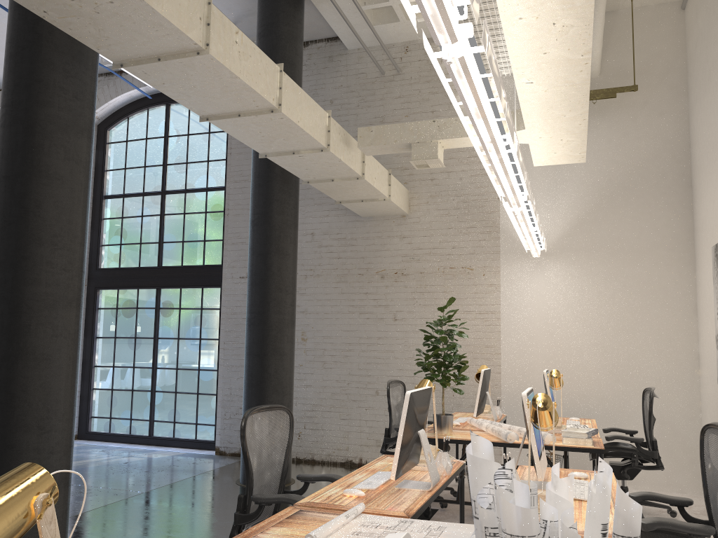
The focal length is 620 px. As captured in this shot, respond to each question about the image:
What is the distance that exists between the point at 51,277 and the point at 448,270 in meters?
4.64

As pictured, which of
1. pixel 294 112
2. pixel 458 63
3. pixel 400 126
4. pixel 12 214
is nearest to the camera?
pixel 458 63

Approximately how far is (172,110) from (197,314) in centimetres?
309

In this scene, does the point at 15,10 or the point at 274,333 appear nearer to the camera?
the point at 15,10

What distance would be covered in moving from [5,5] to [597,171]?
7.21 meters

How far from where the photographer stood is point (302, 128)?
4.58 meters

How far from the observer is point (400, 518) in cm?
253

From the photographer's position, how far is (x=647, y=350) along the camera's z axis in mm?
6487

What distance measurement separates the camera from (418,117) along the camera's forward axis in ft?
24.9

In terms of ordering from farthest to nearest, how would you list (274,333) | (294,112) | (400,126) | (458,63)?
(274,333), (400,126), (294,112), (458,63)

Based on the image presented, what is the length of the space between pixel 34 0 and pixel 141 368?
264 inches

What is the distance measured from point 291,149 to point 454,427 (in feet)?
8.83

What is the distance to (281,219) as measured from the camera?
6.53 m

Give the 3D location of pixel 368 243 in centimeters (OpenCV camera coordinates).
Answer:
(12, -43, 763)

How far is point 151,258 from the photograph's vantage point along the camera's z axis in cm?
905

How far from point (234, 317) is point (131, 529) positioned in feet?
12.1

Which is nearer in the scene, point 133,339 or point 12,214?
point 12,214

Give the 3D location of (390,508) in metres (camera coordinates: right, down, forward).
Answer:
(0.14, 0.99, 2.67)

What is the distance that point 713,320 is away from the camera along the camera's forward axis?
5.64 metres

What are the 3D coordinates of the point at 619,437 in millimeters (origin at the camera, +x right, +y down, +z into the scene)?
(2183, 1333, 5211)

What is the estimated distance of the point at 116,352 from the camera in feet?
29.8

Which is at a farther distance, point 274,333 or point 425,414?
point 274,333

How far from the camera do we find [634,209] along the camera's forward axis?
263 inches
